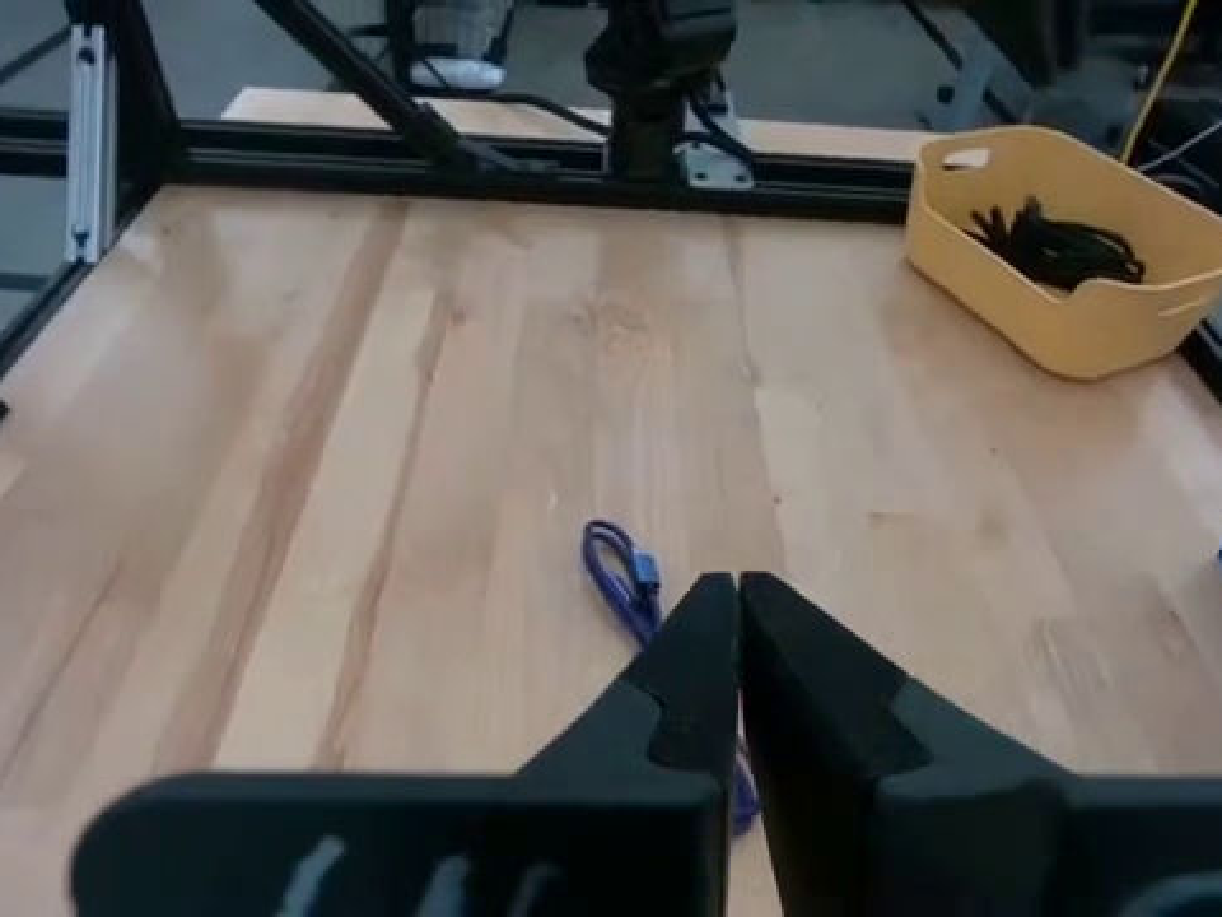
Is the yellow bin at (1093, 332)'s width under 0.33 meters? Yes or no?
Yes
